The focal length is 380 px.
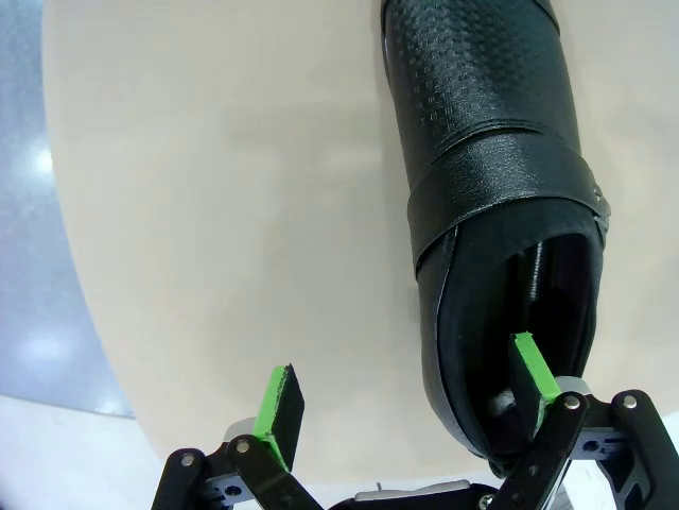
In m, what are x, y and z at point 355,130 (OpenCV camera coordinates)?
(0.004, -0.068, 0.172)

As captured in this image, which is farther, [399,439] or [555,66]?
[399,439]

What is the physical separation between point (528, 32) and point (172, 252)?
0.203 m

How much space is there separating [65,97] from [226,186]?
11.8 centimetres

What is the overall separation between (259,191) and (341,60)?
0.075 metres

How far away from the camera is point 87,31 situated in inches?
5.76

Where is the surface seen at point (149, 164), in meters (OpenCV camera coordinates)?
(-0.104, -0.058, 0.178)

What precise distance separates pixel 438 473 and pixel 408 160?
24.2cm

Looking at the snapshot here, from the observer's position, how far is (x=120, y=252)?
0.198 metres

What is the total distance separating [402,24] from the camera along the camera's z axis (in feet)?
0.419

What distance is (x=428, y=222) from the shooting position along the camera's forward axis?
0.407 ft

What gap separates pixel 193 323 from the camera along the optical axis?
214 millimetres

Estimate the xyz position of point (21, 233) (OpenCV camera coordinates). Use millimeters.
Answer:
(-1280, -159, 1117)

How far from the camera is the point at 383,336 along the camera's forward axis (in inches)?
8.47

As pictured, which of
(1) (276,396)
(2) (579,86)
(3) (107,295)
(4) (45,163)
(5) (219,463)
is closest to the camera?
(5) (219,463)

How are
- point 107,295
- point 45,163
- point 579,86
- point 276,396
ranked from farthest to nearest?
point 45,163 > point 107,295 > point 579,86 > point 276,396

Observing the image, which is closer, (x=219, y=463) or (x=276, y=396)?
(x=219, y=463)

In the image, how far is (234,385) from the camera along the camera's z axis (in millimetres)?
232

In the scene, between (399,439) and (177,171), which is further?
(399,439)

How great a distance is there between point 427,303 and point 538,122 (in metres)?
0.074

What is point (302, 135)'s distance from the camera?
17.3cm

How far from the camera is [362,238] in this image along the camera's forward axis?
19.3cm

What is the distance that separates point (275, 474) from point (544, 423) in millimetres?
68
